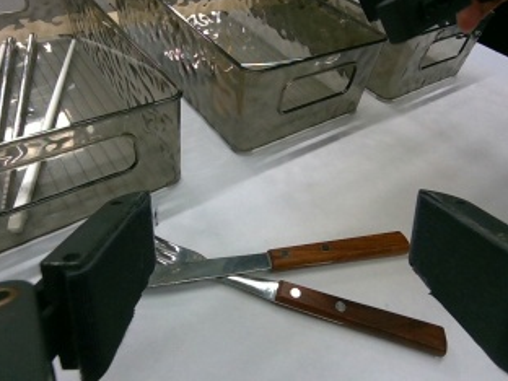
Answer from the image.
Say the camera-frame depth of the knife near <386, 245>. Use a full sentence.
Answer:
From where the picture was taken, the knife near <386, 245> is about 233 millimeters away.
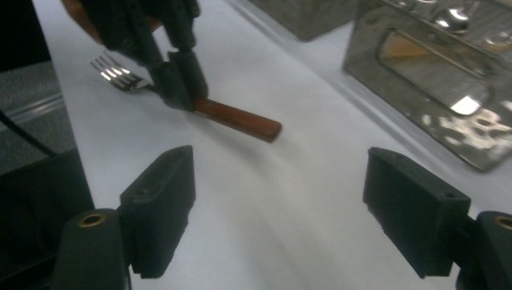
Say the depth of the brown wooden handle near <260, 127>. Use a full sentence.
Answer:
From where the picture was taken, the brown wooden handle near <260, 127> is about 185 millimeters away.
